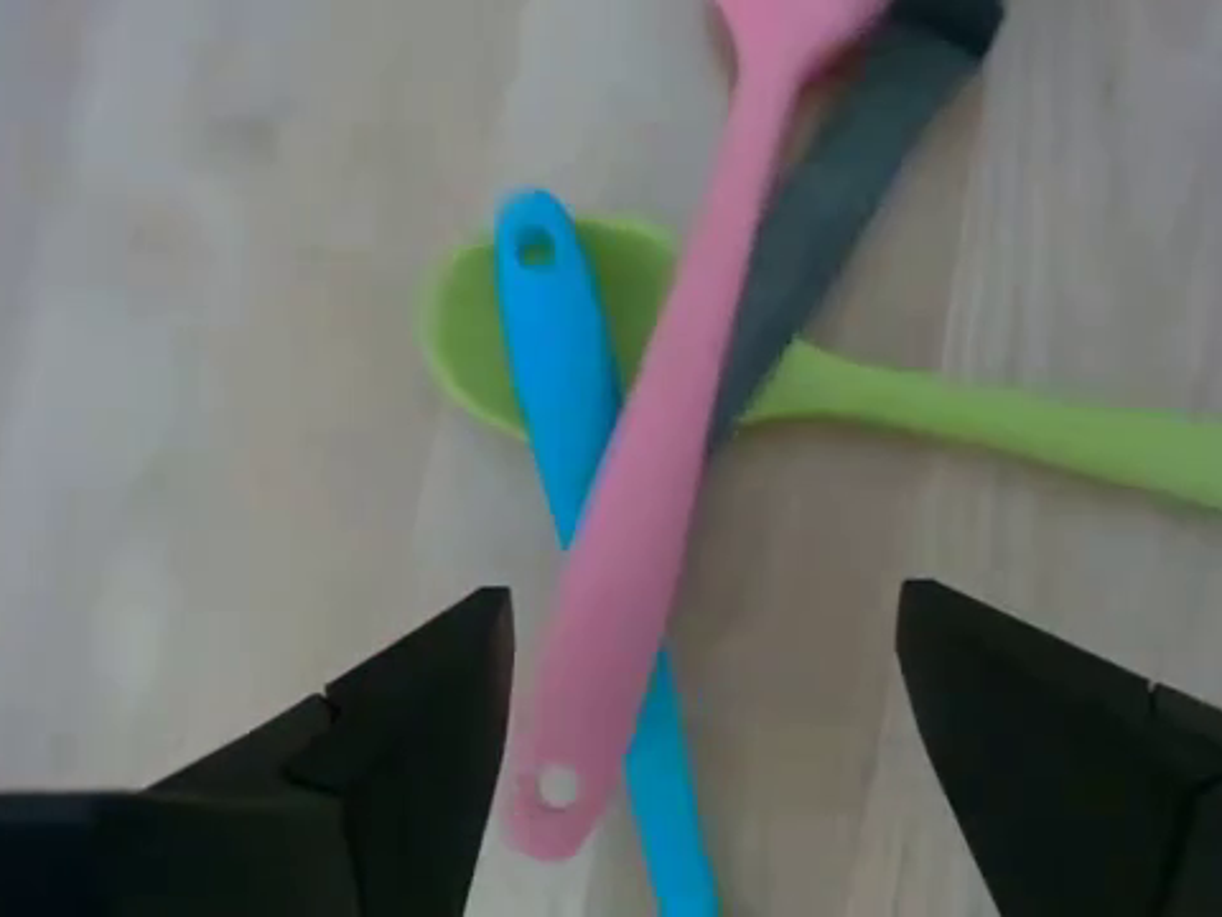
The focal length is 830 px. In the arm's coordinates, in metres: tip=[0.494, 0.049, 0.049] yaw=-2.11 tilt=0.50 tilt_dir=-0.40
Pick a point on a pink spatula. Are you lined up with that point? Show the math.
Pink spatula: at (655, 434)
Where the gripper would land: (697, 603)
Offset right in the image: about -0.007 m
Offset up in the image: about 0.027 m
Image right, in the arm's axes = (cos(yaw), sin(yaw)) = (cos(-2.11), sin(-2.11)) = (-0.513, -0.858)
Image up, in the arm's axes = (-sin(yaw), cos(yaw)) = (0.858, -0.513)
Move = offset right * image right + offset up * image up = -0.007 * (-0.513, -0.858) + 0.027 * (0.858, -0.513) = (0.027, -0.008) m
Goal = tip + move = (0.494, 0.049) + (0.027, -0.008) = (0.521, 0.041) m
Distance to move = sqrt(0.027^2 + (-0.008)^2) = 0.028 m
Lined up (within 0.02 m)? 0.028 >= 0.02, so no
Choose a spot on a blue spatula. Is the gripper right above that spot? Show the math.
Blue spatula: at (561, 370)
Where the gripper would land: (697, 603)
Offset right in the image: about -0.023 m
Offset up in the image: about 0.040 m
Image right, in the arm's axes = (cos(yaw), sin(yaw)) = (cos(-2.11), sin(-2.11)) = (-0.513, -0.858)
Image up, in the arm's axes = (-sin(yaw), cos(yaw)) = (0.858, -0.513)
Move = offset right * image right + offset up * image up = -0.023 * (-0.513, -0.858) + 0.040 * (0.858, -0.513) = (0.046, -0.001) m
Goal = tip + move = (0.494, 0.049) + (0.046, -0.001) = (0.540, 0.048) m
Distance to move = sqrt(0.046^2 + (-0.001)^2) = 0.046 m
Lined up (within 0.02 m)? 0.046 >= 0.02, so no
